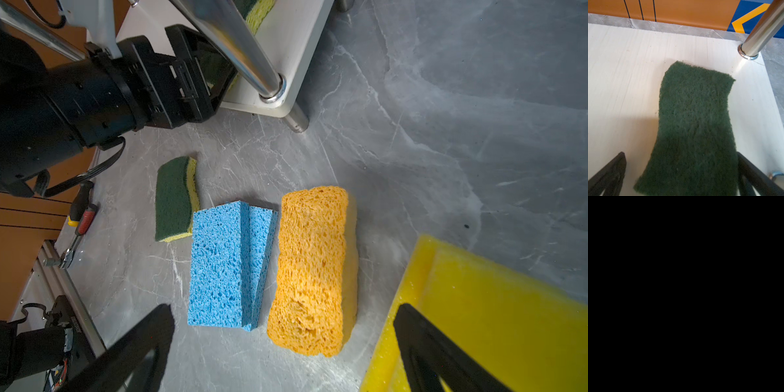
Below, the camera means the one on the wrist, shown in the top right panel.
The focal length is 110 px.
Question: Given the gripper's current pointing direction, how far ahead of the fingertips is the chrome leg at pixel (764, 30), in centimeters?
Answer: 8.6 centimeters

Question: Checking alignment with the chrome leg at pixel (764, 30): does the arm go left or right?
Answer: right

